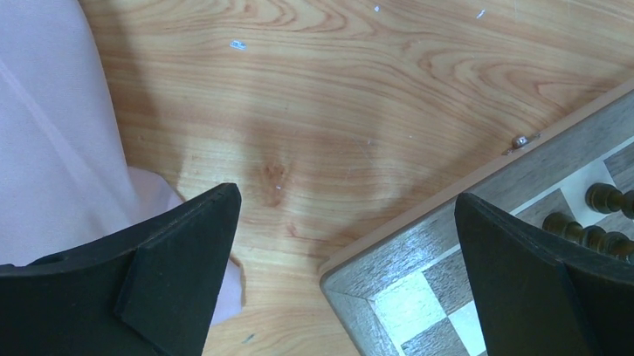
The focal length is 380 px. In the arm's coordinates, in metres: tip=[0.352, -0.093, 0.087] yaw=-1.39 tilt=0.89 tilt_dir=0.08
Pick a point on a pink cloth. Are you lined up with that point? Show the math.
Pink cloth: pixel (56, 188)
Spot straight below the gripper: (331, 182)
Gap right in the picture ≈ -0.120 m
Gap up in the picture ≈ 0.000 m
Picture right, in the arm's axes = (cos(yaw), sin(yaw)) = (cos(-1.39), sin(-1.39)) = (0.180, -0.984)
Picture up, in the arm's axes = (-sin(yaw), cos(yaw)) = (0.984, 0.180)
Move = gap right × picture right + gap up × picture up = -0.120 × (0.180, -0.984) + 0.000 × (0.984, 0.180) = (-0.022, 0.118) m
New position = tip + move = (0.352, -0.093) + (-0.022, 0.118) = (0.330, 0.025) m
Length of the move = √((-0.022)² + 0.118²) = 0.120 m
Lined up (within 0.02 m)? 0.120 ≥ 0.02, so no
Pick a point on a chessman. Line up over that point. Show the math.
Chessman: pixel (611, 243)
Spot straight below the gripper: (331, 182)
Gap right in the picture ≈ 0.122 m
Gap up in the picture ≈ -0.020 m
Picture right, in the arm's axes = (cos(yaw), sin(yaw)) = (cos(-1.39), sin(-1.39)) = (0.180, -0.984)
Picture up, in the arm's axes = (-sin(yaw), cos(yaw)) = (0.984, 0.180)
Move = gap right × picture right + gap up × picture up = 0.122 × (0.180, -0.984) + (-0.020) × (0.984, 0.180) = (0.002, -0.124) m
New position = tip + move = (0.352, -0.093) + (0.002, -0.124) = (0.354, -0.217) m
Length of the move = √(0.002² + (-0.124)²) = 0.124 m
Already lined up (within 0.02 m)? 0.124 ≥ 0.02, so no
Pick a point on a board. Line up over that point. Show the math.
Board: pixel (393, 284)
Spot straight below the gripper: (331, 182)
Gap right in the picture ≈ 0.033 m
Gap up in the picture ≈ -0.054 m
Picture right, in the arm's axes = (cos(yaw), sin(yaw)) = (cos(-1.39), sin(-1.39)) = (0.180, -0.984)
Picture up, in the arm's axes = (-sin(yaw), cos(yaw)) = (0.984, 0.180)
Move = gap right × picture right + gap up × picture up = 0.033 × (0.180, -0.984) + (-0.054) × (0.984, 0.180) = (-0.047, -0.042) m
New position = tip + move = (0.352, -0.093) + (-0.047, -0.042) = (0.305, -0.135) m
Length of the move = √((-0.047)² + (-0.042)²) = 0.063 m
Already lined up (within 0.02 m)? 0.063 ≥ 0.02, so no
